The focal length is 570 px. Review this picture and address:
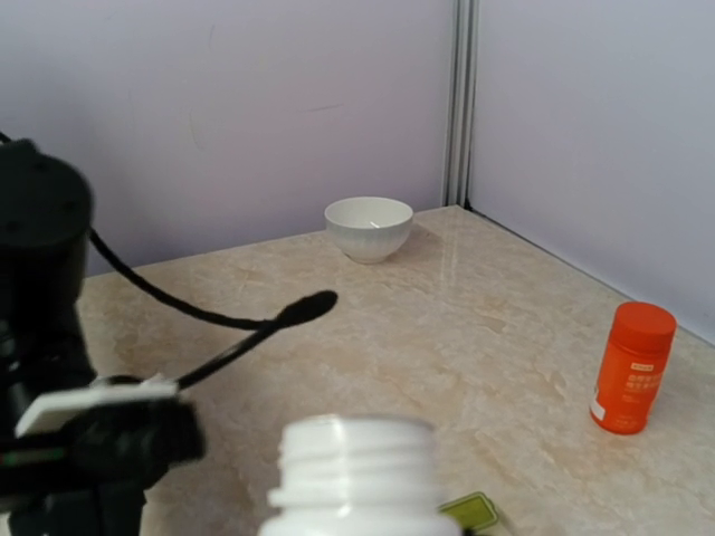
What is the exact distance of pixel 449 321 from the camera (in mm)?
635

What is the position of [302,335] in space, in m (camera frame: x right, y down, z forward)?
(-0.054, 0.072, 0.609)

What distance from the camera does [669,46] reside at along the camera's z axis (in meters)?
0.586

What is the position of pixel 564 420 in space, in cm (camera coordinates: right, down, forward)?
(18.9, 13.5, 48.1)

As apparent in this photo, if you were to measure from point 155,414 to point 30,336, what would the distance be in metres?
0.119

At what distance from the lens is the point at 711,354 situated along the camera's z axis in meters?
0.563

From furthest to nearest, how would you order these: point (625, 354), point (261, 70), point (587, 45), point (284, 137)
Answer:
point (284, 137)
point (261, 70)
point (587, 45)
point (625, 354)

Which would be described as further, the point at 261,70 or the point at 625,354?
the point at 261,70

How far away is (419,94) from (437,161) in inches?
5.07

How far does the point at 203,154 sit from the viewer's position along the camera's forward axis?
792 mm

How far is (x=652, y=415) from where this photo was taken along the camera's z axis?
1.573 ft

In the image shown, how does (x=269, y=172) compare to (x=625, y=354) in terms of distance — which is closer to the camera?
(x=625, y=354)

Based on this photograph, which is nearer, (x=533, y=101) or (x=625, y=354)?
(x=625, y=354)

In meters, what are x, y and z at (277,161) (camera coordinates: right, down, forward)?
(-0.112, -0.161, 0.848)

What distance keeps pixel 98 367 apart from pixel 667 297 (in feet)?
2.196

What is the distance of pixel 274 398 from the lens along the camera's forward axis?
51.4 cm

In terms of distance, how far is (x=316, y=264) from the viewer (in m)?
0.763

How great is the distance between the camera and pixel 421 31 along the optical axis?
34.30 inches

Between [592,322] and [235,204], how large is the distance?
527 millimetres

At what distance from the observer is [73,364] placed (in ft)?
0.867

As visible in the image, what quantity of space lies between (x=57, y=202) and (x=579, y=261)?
2.380ft

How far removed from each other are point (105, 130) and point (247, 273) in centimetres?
27.2

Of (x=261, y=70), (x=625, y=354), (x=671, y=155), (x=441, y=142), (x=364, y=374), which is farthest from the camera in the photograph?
(x=441, y=142)
